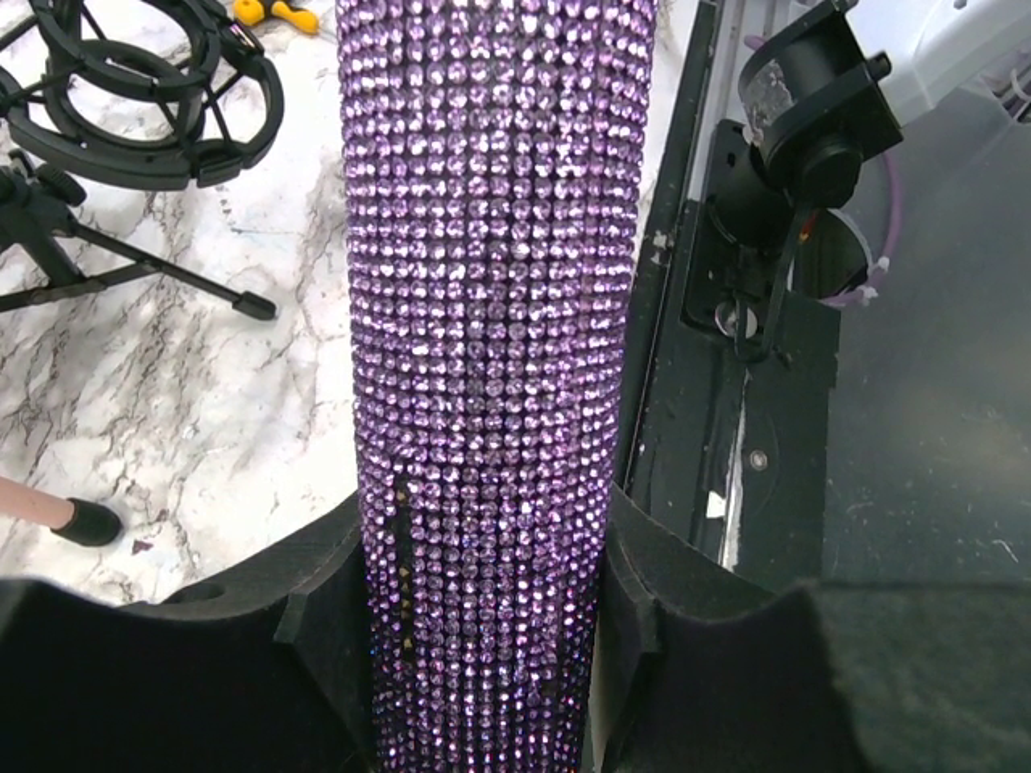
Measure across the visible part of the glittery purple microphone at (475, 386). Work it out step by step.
Real size ≈ 3.4 cm
Edges: (355, 386), (619, 386)
Size in pixels = 619 - 355 = 264 px
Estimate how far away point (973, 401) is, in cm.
44.4
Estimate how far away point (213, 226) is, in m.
0.389
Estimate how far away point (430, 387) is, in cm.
7.4
